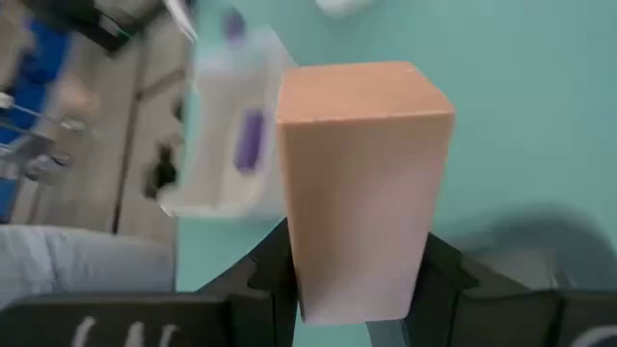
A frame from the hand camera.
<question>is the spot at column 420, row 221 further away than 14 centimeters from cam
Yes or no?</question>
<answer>No.</answer>
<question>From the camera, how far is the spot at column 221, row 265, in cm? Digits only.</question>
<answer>36</answer>
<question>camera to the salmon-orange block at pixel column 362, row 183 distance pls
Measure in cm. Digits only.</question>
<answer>6</answer>
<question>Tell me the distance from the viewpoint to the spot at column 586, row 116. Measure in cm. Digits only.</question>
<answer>23</answer>
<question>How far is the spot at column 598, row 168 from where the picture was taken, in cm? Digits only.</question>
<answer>22</answer>
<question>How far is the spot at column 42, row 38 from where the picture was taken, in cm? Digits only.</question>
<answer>272</answer>
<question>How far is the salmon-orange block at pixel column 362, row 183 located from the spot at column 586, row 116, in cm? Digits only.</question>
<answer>27</answer>
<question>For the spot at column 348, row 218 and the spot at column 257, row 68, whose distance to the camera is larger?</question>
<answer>spot at column 257, row 68</answer>
